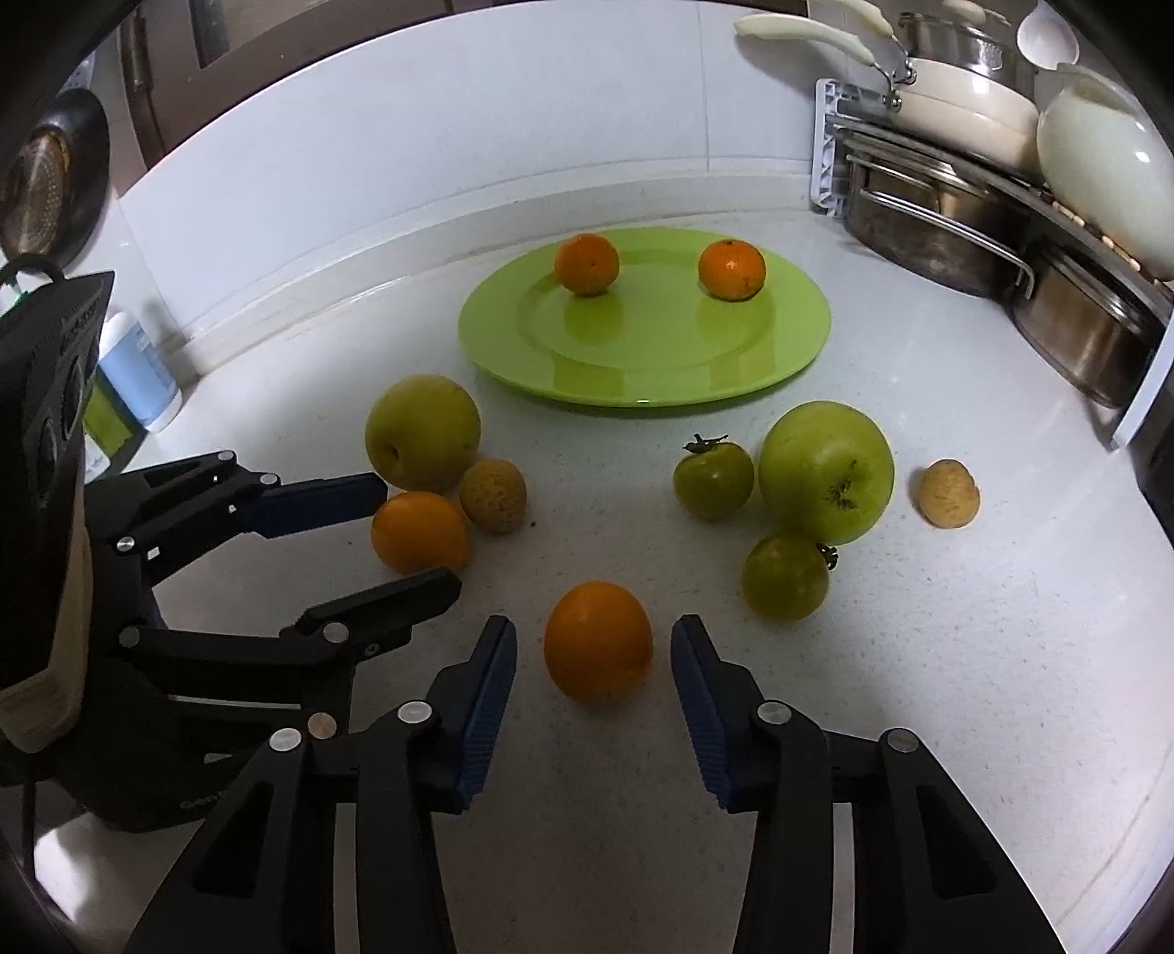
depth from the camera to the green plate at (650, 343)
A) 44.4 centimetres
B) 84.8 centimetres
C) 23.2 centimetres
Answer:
C
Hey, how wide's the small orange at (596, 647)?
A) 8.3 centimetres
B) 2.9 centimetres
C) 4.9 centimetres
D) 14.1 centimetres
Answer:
B
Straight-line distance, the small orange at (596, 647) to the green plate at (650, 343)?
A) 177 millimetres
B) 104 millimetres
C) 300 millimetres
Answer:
A
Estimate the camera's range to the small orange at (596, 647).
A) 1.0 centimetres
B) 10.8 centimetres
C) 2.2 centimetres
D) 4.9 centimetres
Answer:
B
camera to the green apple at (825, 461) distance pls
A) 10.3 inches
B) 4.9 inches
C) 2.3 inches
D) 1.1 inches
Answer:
B
